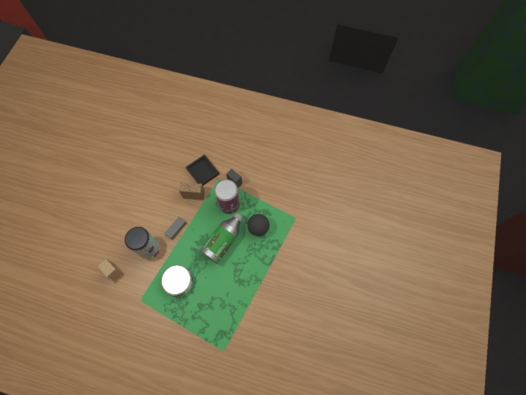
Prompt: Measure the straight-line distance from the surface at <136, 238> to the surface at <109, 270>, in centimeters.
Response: 12.3 centimeters

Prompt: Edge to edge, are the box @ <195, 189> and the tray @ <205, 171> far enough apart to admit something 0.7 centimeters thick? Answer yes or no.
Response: yes

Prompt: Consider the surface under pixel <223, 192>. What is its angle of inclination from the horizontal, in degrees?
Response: 0°

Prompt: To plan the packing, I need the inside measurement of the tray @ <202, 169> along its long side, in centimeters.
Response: 6.8 centimeters

